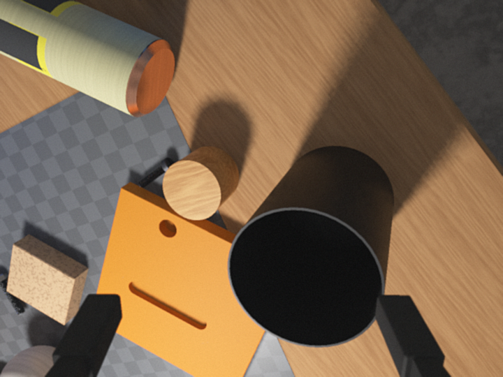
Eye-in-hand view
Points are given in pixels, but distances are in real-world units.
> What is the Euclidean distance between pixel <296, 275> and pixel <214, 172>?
85 millimeters
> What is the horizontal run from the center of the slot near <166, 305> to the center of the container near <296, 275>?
171 millimeters
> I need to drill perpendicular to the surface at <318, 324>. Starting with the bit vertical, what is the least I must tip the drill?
90°
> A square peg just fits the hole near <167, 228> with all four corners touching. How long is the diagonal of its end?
16 millimeters
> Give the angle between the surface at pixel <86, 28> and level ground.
47°
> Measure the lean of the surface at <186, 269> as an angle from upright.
90°
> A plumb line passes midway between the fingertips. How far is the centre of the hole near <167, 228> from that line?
159 millimeters
